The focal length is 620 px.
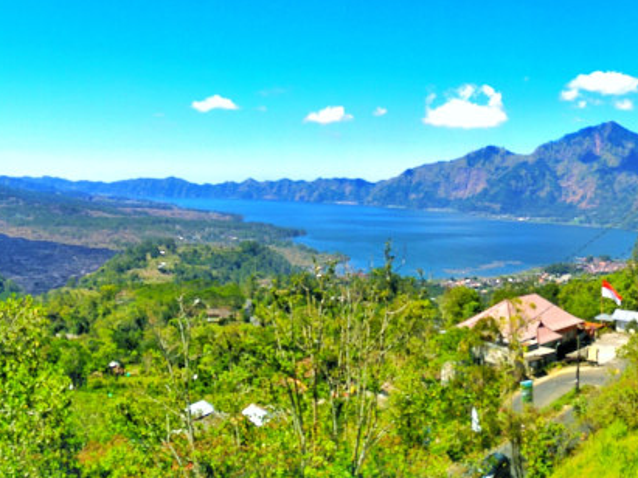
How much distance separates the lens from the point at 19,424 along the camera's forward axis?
6.10 meters

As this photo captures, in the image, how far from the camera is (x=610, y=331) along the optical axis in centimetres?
3828

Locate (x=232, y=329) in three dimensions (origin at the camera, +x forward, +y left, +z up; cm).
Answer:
(969, 142, -140)

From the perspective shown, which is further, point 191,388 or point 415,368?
point 415,368

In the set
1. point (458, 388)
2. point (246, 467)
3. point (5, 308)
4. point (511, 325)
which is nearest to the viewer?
point (246, 467)

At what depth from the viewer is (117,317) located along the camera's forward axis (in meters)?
76.2

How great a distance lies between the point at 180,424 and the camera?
658 cm

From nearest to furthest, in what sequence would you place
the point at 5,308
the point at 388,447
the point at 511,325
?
the point at 5,308 < the point at 388,447 < the point at 511,325

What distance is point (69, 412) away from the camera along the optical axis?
262 inches

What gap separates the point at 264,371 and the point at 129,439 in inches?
68.0

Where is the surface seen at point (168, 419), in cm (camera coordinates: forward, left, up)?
(603, 151, -177)

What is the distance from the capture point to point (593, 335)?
127 ft

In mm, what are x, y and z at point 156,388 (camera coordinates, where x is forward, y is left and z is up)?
(7544, 2048, -1845)

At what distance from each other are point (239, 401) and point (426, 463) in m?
2.29

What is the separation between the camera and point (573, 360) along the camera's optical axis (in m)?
34.6

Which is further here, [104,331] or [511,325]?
[104,331]

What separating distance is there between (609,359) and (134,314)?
55.9 metres

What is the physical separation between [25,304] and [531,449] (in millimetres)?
8493

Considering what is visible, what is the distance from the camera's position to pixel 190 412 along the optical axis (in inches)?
240

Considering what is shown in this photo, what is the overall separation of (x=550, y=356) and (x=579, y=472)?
93.1 feet

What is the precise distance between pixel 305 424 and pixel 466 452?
5491 millimetres

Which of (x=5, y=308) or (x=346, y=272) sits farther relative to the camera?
(x=346, y=272)

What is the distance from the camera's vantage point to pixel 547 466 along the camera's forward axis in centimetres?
1060
